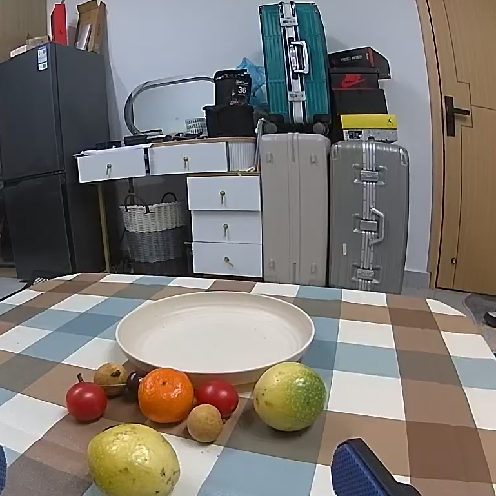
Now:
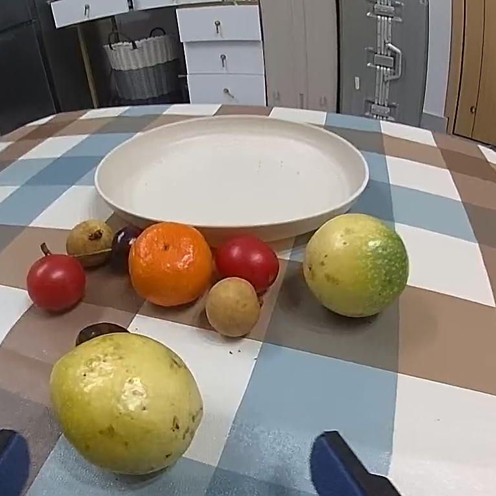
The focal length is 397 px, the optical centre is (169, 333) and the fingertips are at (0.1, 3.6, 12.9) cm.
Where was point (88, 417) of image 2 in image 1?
[113, 463]
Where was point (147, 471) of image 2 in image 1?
out of view
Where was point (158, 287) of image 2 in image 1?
[157, 409]
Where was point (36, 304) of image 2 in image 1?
[70, 414]
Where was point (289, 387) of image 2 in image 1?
[240, 471]
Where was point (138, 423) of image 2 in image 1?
[142, 467]
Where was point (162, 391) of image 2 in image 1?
[156, 452]
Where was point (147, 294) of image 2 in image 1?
[149, 414]
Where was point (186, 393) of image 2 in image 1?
[170, 458]
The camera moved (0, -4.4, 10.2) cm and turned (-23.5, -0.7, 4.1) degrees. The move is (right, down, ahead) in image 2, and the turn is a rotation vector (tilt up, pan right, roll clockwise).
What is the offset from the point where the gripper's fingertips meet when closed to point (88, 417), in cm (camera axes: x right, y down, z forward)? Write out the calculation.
Match in image 1: (113, 463)
Lens distortion: small
Corrected for the turn = (113, 463) rotated by (23.5, 0.7, -4.1) degrees = (124, 299)
Parallax in y = 299 − 417 = -118 px
Pixels from centre = 299 − 333 = -34 px
Depth = (focal length × move down − pixels from centre × move ahead) ÷ parallax = (397 × (-4.4) − (-34) × 10.2) ÷ (-118) = (-1746.8 − (-346.8)) ÷ (-118) = -1400 ÷ (-118) = 11.9 cm
Right of the camera = (x − centre x) × depth ÷ focal length = (88 − 169) × 11.9 ÷ 397 = -2.4 cm
Down from the camera = (y − centre y) × depth ÷ focal length = (417 − 333) × 11.9 ÷ 397 = 2.5 cm
Offset = (right, down, depth) − fingertips = (-2.4, 2.5, 11.9) − (0.1, 3.6, 12.9) = (-2.5, -1.1, -1.0) cm
Between the fingers? maybe
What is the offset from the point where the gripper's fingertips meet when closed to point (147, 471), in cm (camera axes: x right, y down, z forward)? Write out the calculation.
Match in image 1: out of view, so can't triangulate
Estimated depth ≈ 13.8 cm
Right of the camera ≈ -0.8 cm
Down from the camera ≈ 5.0 cm
Offset = (right, down, depth) − fingertips = (-0.8, 5.0, 13.8) − (0.1, 3.6, 12.9) = (-0.9, 1.4, 0.9) cm
Between the fingers? maybe
